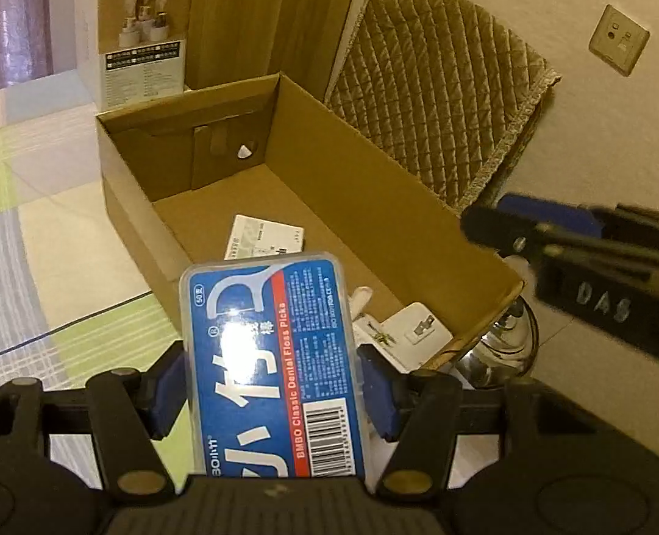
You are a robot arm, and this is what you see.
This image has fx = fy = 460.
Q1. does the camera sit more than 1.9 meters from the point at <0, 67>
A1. No

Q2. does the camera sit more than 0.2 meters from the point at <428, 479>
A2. No

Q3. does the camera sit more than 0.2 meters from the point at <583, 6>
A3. Yes

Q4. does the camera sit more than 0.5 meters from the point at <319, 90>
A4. Yes

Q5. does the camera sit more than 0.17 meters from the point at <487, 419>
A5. No

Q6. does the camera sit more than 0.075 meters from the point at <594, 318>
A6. Yes

